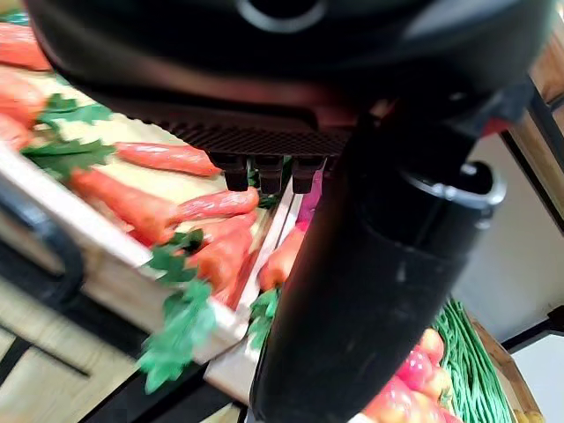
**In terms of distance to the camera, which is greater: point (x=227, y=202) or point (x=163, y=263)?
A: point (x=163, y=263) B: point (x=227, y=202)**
B: point (x=227, y=202)

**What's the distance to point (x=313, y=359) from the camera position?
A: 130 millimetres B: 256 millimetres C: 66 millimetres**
C: 66 millimetres

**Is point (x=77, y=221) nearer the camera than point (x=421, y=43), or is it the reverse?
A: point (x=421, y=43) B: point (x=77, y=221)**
A: point (x=421, y=43)

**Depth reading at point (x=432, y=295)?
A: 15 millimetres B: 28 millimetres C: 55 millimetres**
C: 55 millimetres

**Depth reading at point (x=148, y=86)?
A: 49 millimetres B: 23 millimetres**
A: 49 millimetres

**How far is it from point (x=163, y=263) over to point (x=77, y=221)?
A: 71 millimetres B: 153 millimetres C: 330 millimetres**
A: 71 millimetres

